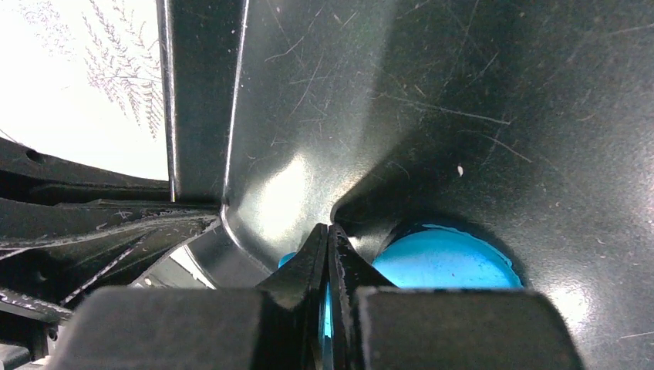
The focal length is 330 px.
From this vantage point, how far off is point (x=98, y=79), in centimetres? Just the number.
20.4
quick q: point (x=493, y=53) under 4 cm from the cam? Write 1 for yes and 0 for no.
0
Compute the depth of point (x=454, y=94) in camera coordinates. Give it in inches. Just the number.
3.8
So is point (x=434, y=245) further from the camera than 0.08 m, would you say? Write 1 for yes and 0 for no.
1
